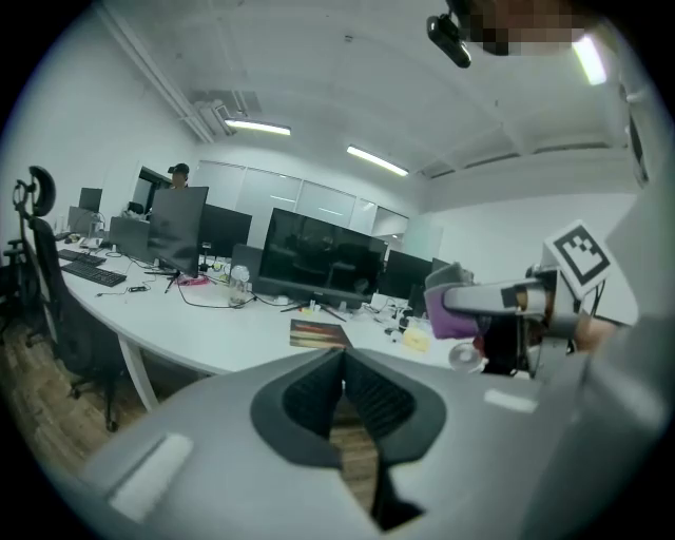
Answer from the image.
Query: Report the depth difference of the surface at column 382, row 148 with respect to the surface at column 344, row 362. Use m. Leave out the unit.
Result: 2.710
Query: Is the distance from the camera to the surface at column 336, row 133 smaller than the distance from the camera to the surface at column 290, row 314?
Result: no
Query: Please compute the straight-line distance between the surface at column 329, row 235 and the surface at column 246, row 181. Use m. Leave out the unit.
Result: 3.169
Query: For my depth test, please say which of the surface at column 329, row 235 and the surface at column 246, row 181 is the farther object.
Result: surface at column 246, row 181
